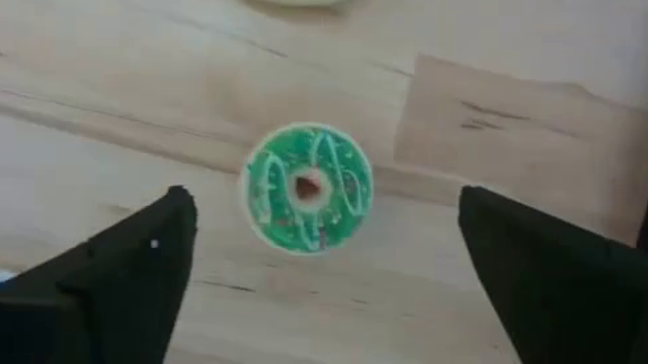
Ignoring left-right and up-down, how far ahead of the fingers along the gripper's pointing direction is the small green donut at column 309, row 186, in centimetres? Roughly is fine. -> About 4 cm along the axis.
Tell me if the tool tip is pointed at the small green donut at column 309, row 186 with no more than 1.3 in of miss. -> yes
